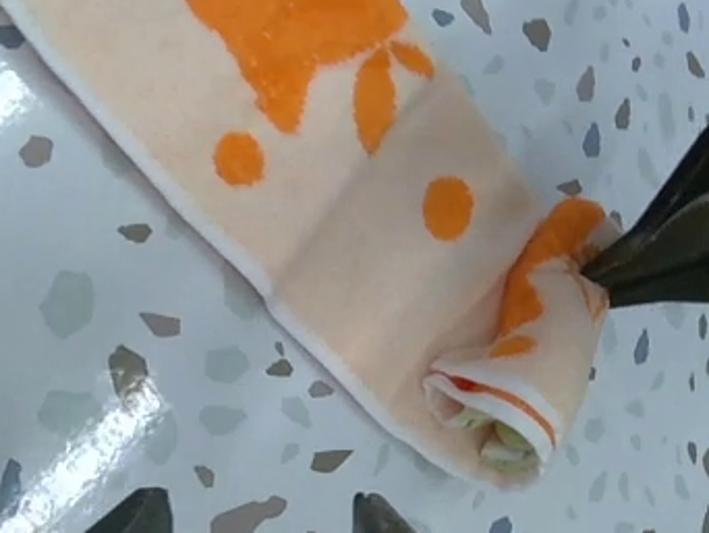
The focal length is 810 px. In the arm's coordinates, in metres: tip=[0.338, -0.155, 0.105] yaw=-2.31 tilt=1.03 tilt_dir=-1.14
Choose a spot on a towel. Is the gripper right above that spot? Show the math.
Towel: at (210, 5)
Going straight down, the gripper lands at: (82, 478)
Error right in the image ~ 0.035 m
Error up in the image ~ 0.147 m
Image right, in the arm's axes = (cos(yaw), sin(yaw)) = (cos(-2.31), sin(-2.31)) = (-0.674, -0.739)
Image up, in the arm's axes = (-sin(yaw), cos(yaw)) = (0.739, -0.674)
Move = error right * image right + error up * image up = 0.035 * (-0.674, -0.739) + 0.147 * (0.739, -0.674) = (0.085, -0.125) m
Target = tip + move = (0.338, -0.155) + (0.085, -0.125) = (0.423, -0.280) m
Length of the move = sqrt(0.085**2 + (-0.125)**2) = 0.151 m
Lined up (within 0.02 m)? 0.151 >= 0.02, so no
